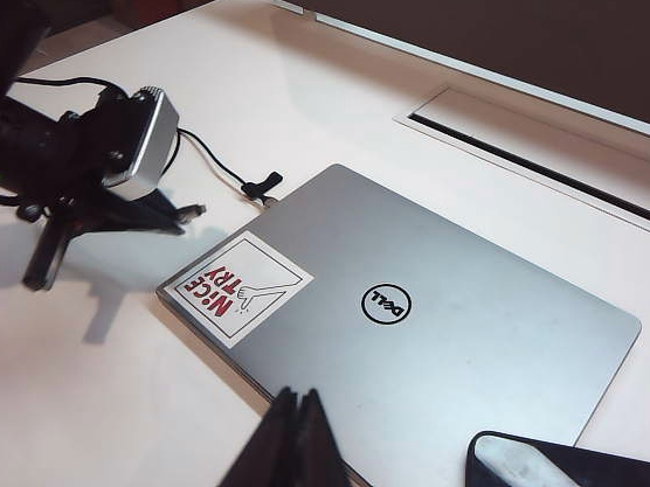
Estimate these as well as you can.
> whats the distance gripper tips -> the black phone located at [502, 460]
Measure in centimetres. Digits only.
28.6
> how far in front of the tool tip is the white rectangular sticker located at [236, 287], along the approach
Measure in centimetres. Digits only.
28.1
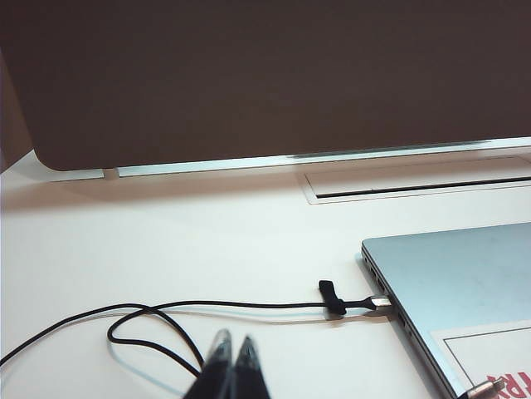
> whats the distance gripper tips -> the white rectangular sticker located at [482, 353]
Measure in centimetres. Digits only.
23.7
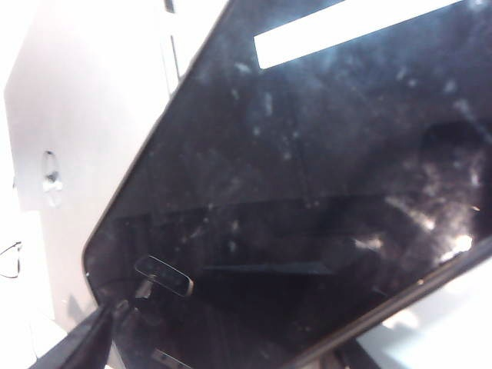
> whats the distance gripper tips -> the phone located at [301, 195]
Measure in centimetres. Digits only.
4.3
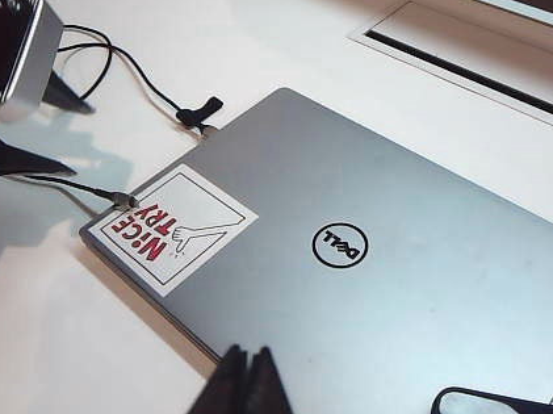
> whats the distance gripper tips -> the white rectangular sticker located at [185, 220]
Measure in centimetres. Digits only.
36.6
